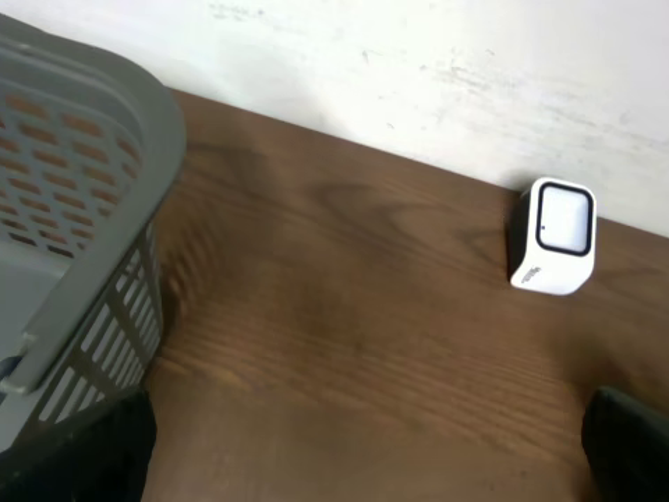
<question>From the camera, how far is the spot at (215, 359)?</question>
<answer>0.463 m</answer>
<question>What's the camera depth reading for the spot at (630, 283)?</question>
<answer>0.584 m</answer>
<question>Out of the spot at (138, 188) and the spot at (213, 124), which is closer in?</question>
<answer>the spot at (138, 188)</answer>
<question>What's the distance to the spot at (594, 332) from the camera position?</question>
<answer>0.540 m</answer>
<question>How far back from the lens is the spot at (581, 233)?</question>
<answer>0.518 m</answer>
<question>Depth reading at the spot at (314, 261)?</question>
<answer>0.532 m</answer>
